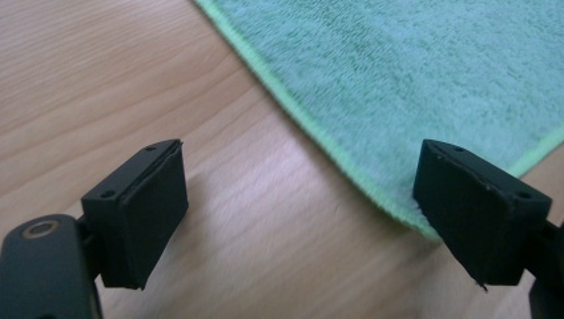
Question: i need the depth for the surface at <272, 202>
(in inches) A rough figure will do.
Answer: 4 in or so.

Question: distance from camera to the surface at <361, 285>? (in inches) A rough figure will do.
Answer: 4 in, roughly.

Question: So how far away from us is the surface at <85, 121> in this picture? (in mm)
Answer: It's about 116 mm away.

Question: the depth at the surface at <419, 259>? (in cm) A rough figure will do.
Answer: Its depth is about 10 cm.

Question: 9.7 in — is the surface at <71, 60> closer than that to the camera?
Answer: Yes

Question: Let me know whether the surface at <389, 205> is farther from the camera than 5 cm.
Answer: Yes

